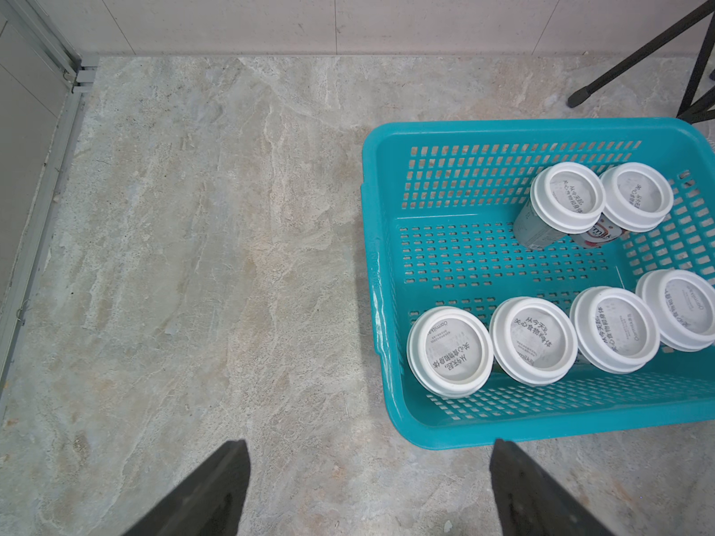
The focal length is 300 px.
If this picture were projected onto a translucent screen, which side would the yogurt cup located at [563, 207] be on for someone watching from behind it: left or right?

left

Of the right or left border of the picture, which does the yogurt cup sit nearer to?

right

